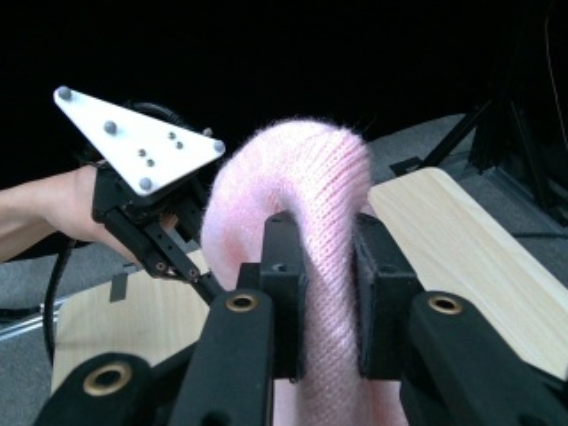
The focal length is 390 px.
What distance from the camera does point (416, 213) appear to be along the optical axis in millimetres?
550

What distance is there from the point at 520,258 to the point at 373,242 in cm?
47.9

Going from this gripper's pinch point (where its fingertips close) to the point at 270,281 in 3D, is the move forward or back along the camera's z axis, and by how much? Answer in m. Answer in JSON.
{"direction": "back", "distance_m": 0.037}

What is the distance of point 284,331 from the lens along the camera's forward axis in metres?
0.079

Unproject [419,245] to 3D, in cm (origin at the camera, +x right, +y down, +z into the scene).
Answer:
(18.0, 4.3, 51.2)

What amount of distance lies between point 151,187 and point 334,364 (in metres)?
0.160

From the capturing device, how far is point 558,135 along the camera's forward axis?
1284mm

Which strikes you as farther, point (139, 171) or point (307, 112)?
point (307, 112)

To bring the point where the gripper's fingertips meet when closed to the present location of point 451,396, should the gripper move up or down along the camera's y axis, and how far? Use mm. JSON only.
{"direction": "down", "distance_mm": 19}

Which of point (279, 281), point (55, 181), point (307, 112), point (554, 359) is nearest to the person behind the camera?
point (279, 281)

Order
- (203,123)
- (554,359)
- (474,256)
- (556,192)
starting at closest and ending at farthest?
(554,359) → (474,256) → (203,123) → (556,192)

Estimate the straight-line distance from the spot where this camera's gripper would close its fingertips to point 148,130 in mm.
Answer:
141

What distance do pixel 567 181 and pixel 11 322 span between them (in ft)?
6.411

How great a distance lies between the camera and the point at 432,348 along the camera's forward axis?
62mm

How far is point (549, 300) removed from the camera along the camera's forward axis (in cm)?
43.7

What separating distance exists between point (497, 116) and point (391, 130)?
35.7 centimetres

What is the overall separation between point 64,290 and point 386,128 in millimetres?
1301

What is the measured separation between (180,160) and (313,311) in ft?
0.513

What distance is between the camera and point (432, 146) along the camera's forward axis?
159.8cm

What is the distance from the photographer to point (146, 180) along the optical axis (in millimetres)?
209

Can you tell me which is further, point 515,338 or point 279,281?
point 515,338

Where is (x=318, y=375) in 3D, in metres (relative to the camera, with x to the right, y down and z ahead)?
(0.008, 0.035, 0.084)

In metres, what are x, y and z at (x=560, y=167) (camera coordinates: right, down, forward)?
(0.953, -0.157, 1.329)

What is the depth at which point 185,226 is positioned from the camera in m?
0.290

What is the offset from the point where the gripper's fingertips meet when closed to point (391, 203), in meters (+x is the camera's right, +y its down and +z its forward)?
(0.150, -0.021, 0.458)

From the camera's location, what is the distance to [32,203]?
0.298 m

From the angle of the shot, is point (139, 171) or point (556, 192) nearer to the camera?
point (139, 171)
